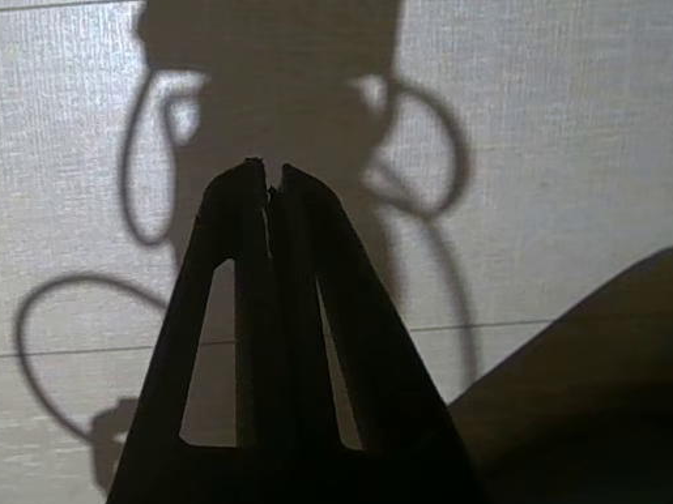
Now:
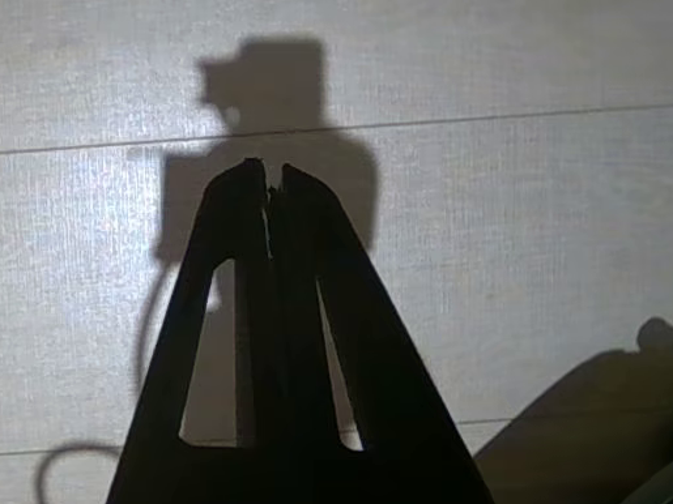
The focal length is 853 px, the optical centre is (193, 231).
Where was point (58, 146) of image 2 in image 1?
[22, 5]
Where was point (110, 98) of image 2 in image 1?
out of view
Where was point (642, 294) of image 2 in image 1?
out of view
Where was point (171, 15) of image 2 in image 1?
out of view
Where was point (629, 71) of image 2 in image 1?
out of view
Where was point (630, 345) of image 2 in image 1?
out of view
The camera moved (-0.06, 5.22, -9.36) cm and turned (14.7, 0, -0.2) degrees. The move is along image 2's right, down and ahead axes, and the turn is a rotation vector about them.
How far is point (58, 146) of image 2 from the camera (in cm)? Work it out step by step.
Match in image 1: (22, 5)
Lens distortion: small
Without the rotation = (22, 5) rotated by (-14.7, 0, 0.2) degrees = (28, 228)
Shift in y = 228 - 146 = 82 px
Pixels from centre = 228 - 231 = -3 px
Depth = (focal length * move down - pixels from centre * move ahead) / shift = (853 * 5.22 - (-3) * (-9.36)) / 82 = (4452.66 - 28.08) / 82 = 4424.58 / 82 = 54.0 cm
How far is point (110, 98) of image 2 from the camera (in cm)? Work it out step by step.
Match in image 1: out of view, so can't triangulate
Depth by eye ≈ 54.1 cm
